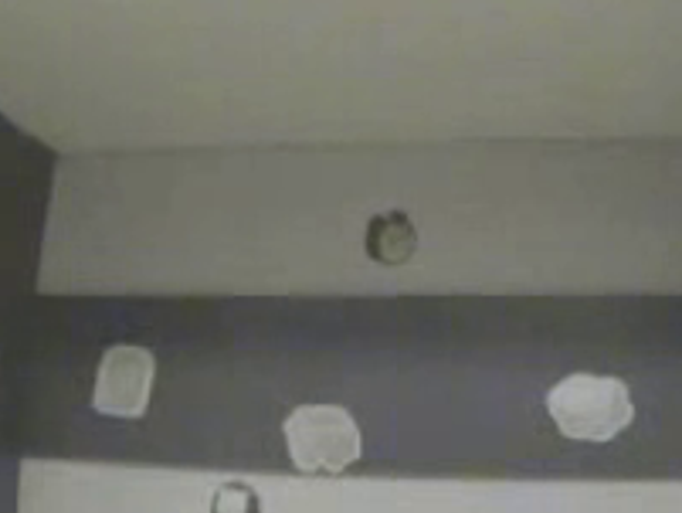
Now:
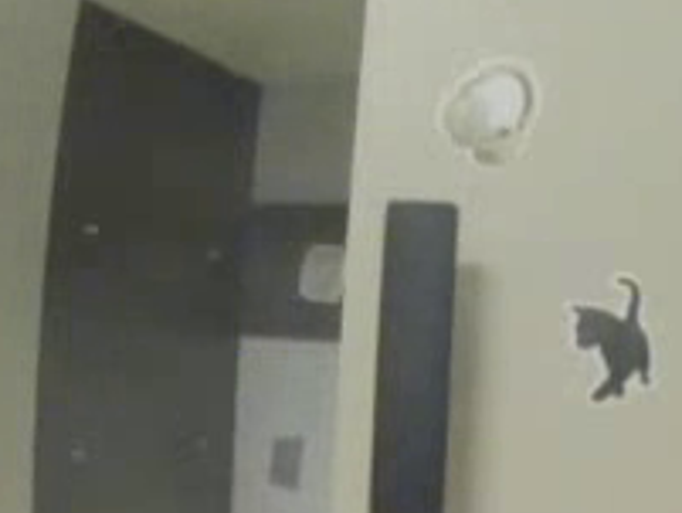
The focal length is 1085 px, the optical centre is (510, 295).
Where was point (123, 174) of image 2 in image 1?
out of view
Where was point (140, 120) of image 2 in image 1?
out of view
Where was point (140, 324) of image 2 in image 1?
out of view
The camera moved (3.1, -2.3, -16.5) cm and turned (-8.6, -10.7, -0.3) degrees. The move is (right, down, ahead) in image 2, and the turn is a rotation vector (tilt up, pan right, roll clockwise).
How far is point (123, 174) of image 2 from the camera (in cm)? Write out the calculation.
In image 1: out of view, so can't triangulate
Depth ≈ 69.5 cm
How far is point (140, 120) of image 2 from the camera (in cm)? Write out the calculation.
In image 1: out of view, so can't triangulate
Depth ≈ 70.6 cm
